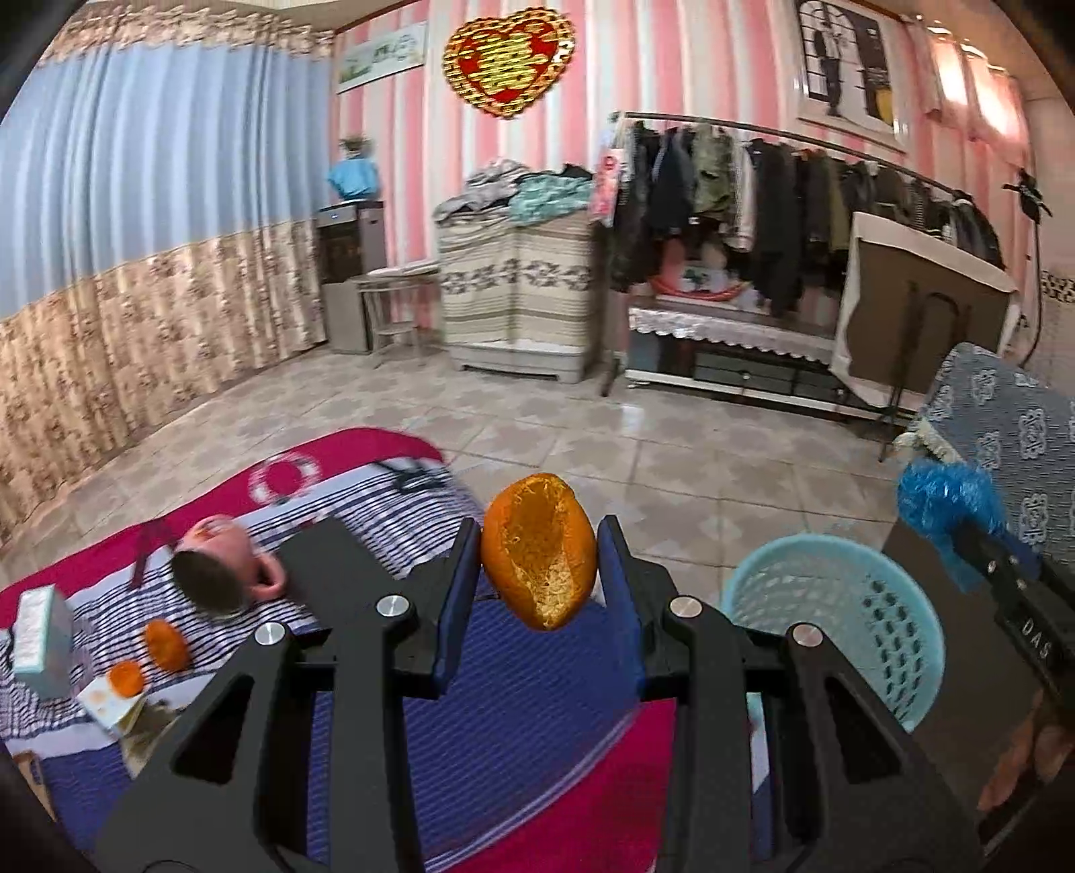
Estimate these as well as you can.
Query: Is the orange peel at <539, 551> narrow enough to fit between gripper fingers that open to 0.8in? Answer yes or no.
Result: no
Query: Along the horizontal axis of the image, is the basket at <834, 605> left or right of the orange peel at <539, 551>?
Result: right
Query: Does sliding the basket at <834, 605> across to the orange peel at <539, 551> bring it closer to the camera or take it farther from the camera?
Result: closer
